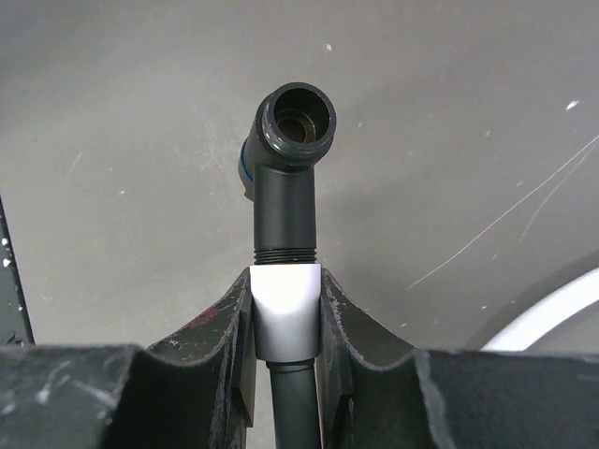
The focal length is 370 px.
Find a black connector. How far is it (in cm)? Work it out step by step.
Location: (285, 168)
Edge pixels: (269, 263), (297, 83)
Size in the image = √((297 - 269)² + (263 - 83)²) = 182 px
True size ≈ 5.2 cm
Distance from the camera = focal length · true size / size in the image = 370 · 5.2 / 182 = 10.6 cm
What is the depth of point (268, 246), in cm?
11.1
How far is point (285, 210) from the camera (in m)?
0.11
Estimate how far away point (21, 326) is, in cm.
27.2
